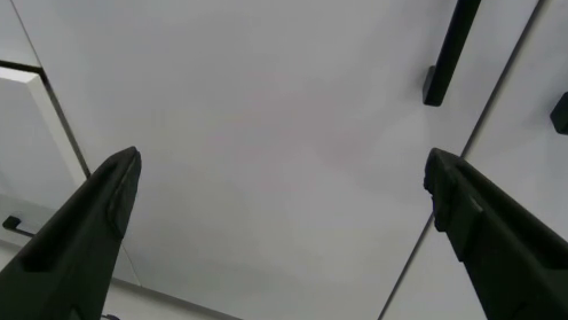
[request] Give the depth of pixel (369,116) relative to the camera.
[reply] Pixel (369,116) has a depth from the camera of 29.0 centimeters.
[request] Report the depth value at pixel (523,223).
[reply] The picture puts pixel (523,223) at a depth of 9.3 centimeters.
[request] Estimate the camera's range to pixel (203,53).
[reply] Judging by eye, pixel (203,53) is 28.9 centimeters from the camera.
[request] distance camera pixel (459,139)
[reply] The depth at pixel (459,139) is 28.5 centimeters.
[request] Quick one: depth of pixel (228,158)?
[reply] The distance from the camera to pixel (228,158) is 36.1 centimeters.
